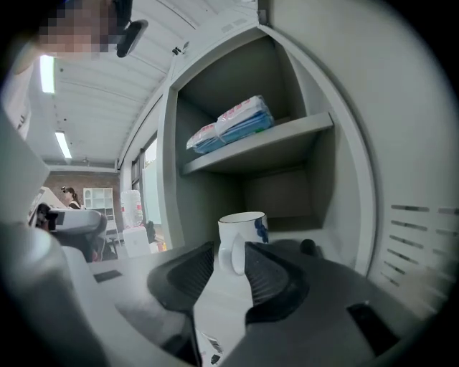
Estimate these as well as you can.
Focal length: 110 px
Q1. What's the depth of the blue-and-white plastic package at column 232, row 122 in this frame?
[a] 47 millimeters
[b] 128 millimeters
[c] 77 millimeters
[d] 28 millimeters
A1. [b]

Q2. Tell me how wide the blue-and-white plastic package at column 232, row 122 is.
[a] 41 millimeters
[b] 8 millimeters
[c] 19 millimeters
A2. [a]

